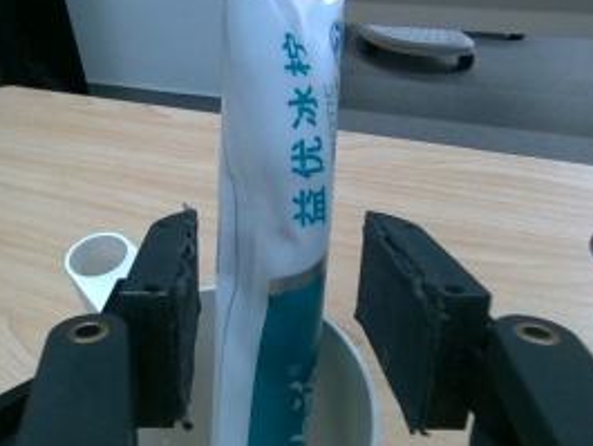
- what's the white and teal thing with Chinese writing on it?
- It's a tube of toothpaste.
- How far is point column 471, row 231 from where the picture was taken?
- 30.7 centimetres
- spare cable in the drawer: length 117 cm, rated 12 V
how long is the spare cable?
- 117 cm
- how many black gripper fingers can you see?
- There are two gripper fingers in view.
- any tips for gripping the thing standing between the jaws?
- Squeeze gently, it's soft
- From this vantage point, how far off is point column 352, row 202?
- 32.7 centimetres
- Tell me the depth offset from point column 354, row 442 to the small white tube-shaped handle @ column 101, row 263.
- 5.1 centimetres
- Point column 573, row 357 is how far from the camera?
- 6.6 centimetres
